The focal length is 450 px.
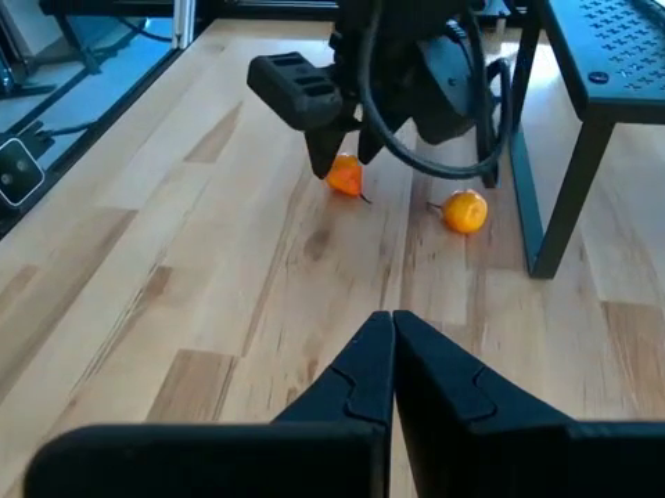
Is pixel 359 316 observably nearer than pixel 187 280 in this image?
Yes

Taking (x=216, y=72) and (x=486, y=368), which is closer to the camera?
(x=486, y=368)

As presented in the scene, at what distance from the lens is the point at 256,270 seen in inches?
12.79

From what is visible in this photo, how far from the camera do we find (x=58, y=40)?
283.2cm

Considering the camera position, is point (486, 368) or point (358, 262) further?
point (358, 262)

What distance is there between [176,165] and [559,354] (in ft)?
1.15

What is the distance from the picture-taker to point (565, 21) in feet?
0.89

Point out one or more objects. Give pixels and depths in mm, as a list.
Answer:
- small round orange fruit [466,212]: 323 mm

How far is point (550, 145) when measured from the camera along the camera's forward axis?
1.338 feet

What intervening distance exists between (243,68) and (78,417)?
436 millimetres

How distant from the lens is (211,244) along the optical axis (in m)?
0.35

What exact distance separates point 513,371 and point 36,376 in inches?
11.10

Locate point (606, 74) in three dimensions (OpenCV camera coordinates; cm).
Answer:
(13.9, -8.9, 22.0)

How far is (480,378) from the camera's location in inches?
2.71

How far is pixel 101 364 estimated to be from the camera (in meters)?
0.28

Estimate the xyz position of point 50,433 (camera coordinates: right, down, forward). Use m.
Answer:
(-0.153, 0.100, 0.250)

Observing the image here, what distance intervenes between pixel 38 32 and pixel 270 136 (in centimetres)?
294.8

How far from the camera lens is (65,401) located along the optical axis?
0.864 feet
